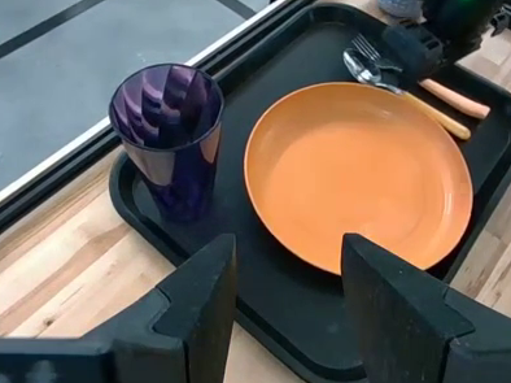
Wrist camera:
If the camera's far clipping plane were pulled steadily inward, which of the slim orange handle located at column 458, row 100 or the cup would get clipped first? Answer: The slim orange handle
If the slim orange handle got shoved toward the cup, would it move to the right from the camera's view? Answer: No
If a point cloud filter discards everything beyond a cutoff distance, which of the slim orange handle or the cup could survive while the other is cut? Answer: The cup
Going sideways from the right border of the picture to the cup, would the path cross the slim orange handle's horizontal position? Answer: Yes
